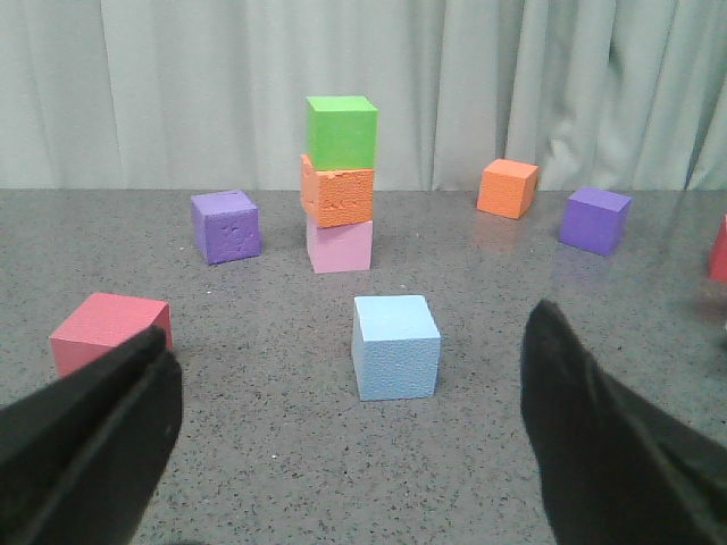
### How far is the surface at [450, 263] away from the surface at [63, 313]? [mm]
Roughly 400 mm.

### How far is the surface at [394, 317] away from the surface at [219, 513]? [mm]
Roughly 182 mm.

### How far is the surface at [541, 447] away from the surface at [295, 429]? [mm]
Roughly 333 mm.

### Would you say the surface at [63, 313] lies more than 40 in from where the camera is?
no

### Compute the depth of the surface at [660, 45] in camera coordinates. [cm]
78.5 cm from the camera.

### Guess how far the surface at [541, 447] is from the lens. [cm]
Estimated at 9.9 cm.

